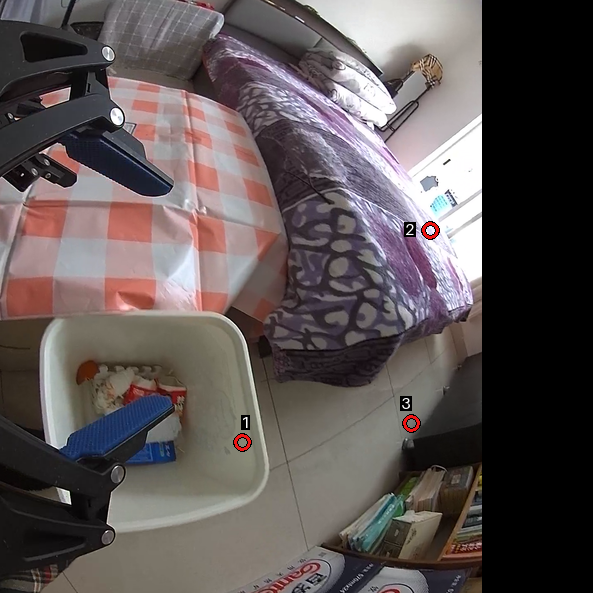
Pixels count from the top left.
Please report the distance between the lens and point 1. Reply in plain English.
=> In this image, the depth of point 1 is roughly 27.1 cm.
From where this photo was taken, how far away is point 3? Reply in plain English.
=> The image puts point 3 at a depth of 84.1 cm.
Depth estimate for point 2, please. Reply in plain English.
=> The depth of point 2 is 83.5 cm.
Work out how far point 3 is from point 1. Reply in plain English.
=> The distance from point 3 to point 1 is 101.7 cm.
